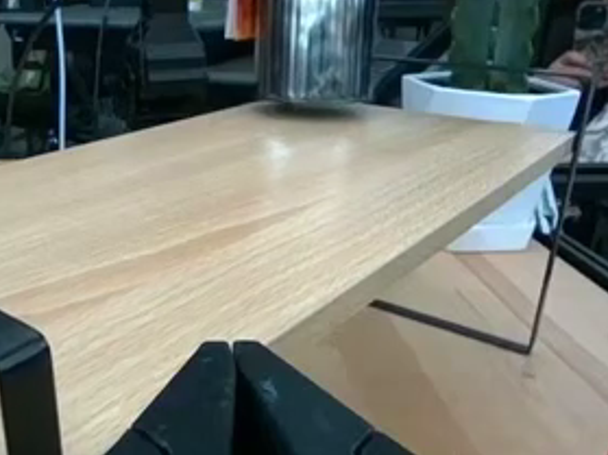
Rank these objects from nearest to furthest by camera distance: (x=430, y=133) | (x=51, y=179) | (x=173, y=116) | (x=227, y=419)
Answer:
(x=227, y=419)
(x=51, y=179)
(x=430, y=133)
(x=173, y=116)

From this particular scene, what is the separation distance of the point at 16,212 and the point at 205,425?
8.05 inches

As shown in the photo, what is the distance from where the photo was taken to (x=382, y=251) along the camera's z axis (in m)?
0.242

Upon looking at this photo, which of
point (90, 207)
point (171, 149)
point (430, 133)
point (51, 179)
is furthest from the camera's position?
point (430, 133)

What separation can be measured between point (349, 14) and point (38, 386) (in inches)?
14.16

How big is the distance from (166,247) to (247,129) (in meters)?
0.189

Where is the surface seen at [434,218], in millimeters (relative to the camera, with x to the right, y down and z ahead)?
(46, -3, 277)

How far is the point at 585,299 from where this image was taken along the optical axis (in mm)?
596

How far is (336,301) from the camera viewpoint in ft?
0.680

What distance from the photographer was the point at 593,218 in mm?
827

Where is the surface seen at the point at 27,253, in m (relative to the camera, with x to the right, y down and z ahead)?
(-0.089, 0.008, 0.216)

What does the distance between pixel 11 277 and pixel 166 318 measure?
5.3 cm

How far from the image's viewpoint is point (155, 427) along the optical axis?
7.3 cm

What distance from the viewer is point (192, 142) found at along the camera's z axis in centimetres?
37.3

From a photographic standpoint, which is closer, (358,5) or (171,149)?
(171,149)

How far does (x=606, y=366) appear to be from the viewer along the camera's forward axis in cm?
49.6

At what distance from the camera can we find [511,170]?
0.349 metres

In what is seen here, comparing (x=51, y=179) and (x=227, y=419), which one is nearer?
(x=227, y=419)

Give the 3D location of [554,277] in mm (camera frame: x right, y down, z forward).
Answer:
(201, 42, 634)

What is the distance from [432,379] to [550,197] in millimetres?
319

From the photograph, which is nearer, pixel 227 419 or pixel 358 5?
pixel 227 419

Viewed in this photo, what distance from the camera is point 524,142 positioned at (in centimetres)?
40.5

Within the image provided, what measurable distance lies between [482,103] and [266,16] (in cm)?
22.1
